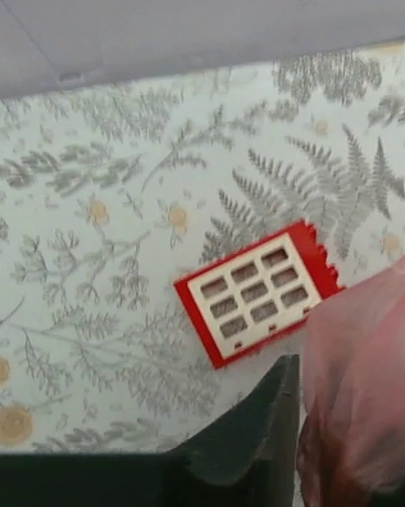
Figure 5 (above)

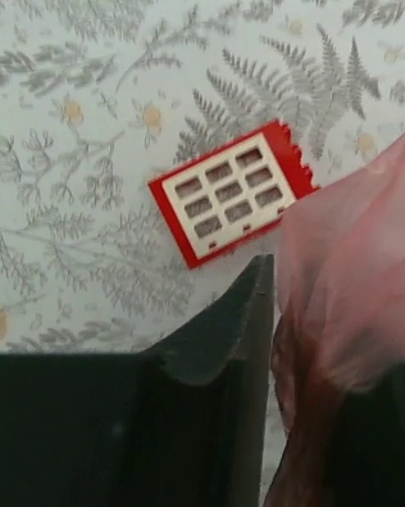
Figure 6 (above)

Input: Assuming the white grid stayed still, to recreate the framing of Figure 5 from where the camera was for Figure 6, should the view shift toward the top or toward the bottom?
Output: toward the top
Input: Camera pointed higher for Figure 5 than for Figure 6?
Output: yes
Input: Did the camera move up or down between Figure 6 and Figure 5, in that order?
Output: up
